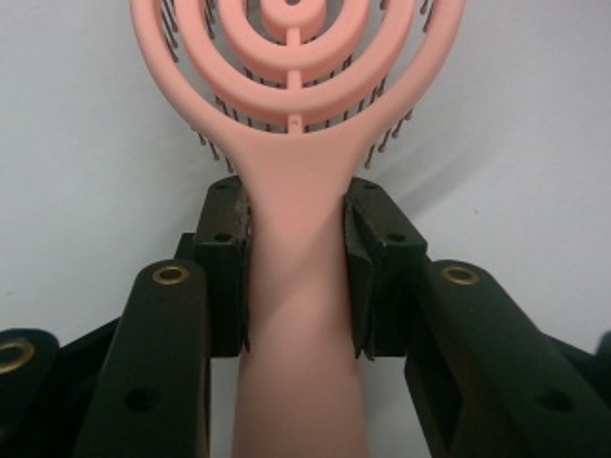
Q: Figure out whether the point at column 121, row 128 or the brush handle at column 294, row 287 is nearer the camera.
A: the brush handle at column 294, row 287
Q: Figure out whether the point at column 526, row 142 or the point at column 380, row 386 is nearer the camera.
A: the point at column 380, row 386
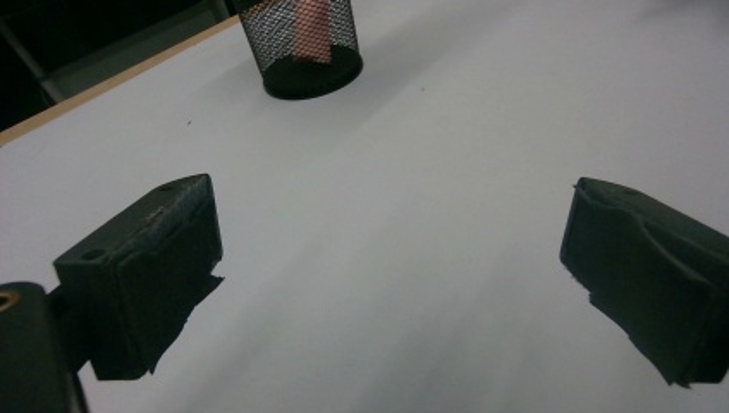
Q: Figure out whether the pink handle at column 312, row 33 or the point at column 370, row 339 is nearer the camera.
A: the point at column 370, row 339
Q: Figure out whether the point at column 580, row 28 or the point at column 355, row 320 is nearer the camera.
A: the point at column 355, row 320
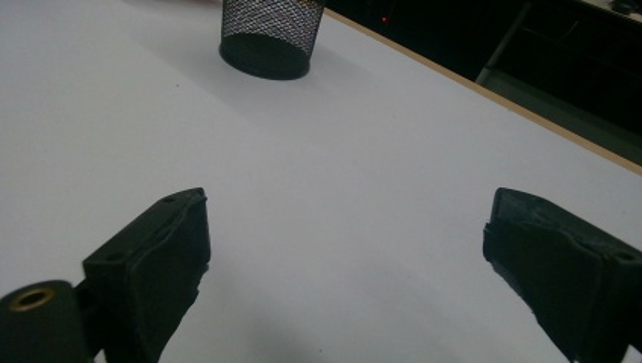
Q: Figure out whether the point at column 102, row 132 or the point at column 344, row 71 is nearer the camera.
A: the point at column 102, row 132
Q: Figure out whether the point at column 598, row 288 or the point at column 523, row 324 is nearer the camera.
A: the point at column 598, row 288
